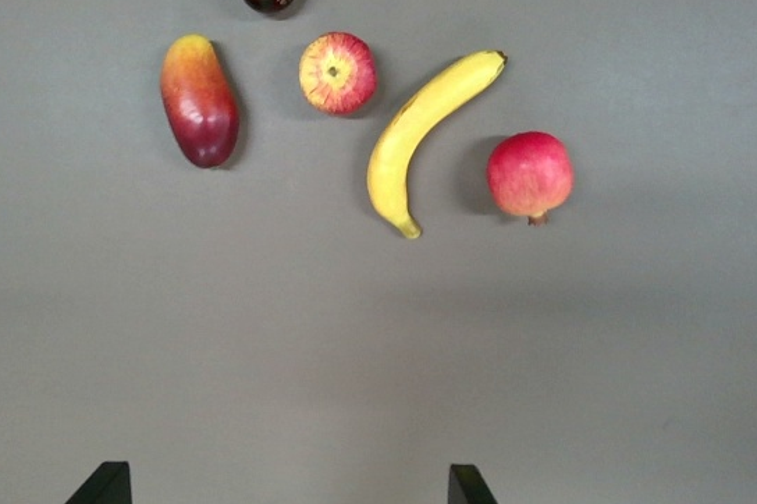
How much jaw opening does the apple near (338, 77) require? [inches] About 2.6in, judging by the image.
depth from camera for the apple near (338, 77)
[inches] About 18.7in from the camera.
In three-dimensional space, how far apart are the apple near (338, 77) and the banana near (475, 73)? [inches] Somewhere around 5.0in.
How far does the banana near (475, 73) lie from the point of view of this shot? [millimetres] Somewhere near 492mm.
